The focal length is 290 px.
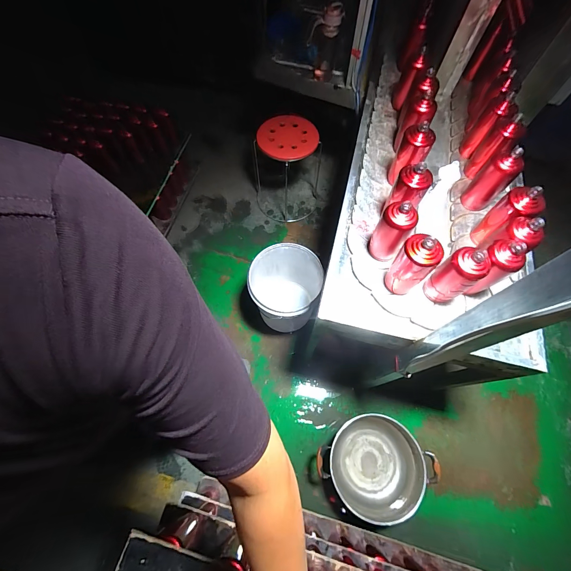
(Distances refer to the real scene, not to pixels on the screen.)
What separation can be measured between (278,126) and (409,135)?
2.923 ft

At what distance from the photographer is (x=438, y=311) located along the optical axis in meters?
0.746

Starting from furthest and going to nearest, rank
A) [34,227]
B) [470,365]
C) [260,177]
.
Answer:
[260,177], [470,365], [34,227]

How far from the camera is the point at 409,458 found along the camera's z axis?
104.7 cm

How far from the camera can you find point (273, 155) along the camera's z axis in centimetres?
140.6

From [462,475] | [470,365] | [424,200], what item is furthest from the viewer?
[462,475]

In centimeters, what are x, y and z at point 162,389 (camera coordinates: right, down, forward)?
(-7.5, 6.4, 17.6)

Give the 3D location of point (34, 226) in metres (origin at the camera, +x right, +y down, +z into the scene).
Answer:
(-0.102, -0.024, 0.116)

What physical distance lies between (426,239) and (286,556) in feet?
1.887

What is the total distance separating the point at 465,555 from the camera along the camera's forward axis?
1009 mm

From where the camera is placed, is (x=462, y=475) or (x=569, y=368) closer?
(x=462, y=475)

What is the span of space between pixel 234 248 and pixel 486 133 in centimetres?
125.5

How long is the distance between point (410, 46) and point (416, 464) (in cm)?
156.5

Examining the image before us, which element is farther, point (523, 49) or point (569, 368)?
point (569, 368)

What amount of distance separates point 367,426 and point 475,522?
20.65 inches

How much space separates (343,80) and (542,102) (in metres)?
0.796

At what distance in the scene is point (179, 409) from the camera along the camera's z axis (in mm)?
189

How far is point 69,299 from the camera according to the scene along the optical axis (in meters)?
0.125

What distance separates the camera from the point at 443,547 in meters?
1.030

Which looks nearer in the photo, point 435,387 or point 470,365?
point 470,365

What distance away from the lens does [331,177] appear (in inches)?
69.78

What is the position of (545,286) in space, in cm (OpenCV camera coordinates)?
(30.5, 0.1, 33.8)

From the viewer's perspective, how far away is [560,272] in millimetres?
319
